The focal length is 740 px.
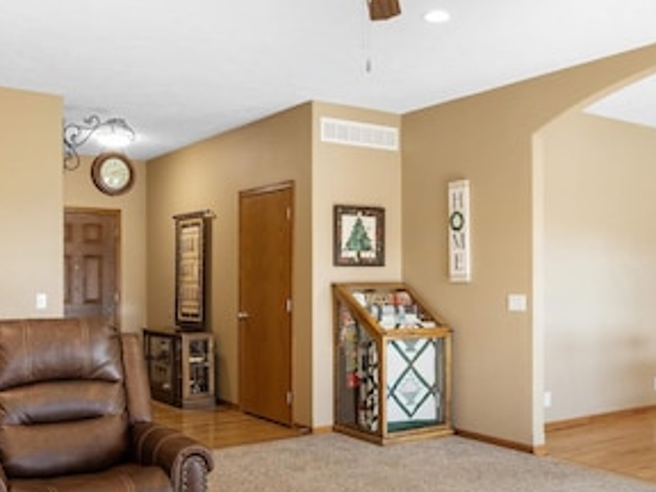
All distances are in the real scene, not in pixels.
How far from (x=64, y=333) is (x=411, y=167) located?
3.69m

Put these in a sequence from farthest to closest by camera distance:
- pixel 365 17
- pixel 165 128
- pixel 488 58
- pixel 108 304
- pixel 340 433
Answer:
pixel 108 304 → pixel 165 128 → pixel 340 433 → pixel 488 58 → pixel 365 17

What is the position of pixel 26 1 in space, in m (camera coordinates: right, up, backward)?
(-1.55, 1.25, -4.04)

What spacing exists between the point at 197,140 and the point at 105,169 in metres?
1.05

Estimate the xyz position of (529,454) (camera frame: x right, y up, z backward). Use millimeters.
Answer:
(1473, -1522, -5249)

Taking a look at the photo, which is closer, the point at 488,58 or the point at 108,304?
the point at 488,58

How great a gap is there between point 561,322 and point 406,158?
1962mm

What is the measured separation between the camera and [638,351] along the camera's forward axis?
6.81m

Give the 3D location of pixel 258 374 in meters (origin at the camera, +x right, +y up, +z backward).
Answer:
(-0.63, -1.20, -6.84)

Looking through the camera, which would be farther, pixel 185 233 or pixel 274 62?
pixel 185 233

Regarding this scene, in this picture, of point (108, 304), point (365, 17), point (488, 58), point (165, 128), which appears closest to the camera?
point (365, 17)

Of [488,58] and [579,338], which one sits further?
[579,338]

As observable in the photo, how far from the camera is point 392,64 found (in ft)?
16.7

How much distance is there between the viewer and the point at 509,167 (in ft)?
18.2

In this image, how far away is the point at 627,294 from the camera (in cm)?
675

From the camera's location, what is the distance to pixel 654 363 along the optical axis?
6.94 metres

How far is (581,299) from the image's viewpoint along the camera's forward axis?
6443 millimetres

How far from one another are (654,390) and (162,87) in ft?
17.1

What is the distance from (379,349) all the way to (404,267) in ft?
3.64

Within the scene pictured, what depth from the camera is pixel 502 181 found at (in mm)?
5617

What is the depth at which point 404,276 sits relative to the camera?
657 centimetres

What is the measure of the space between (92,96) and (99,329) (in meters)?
2.97

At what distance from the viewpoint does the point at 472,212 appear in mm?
5861
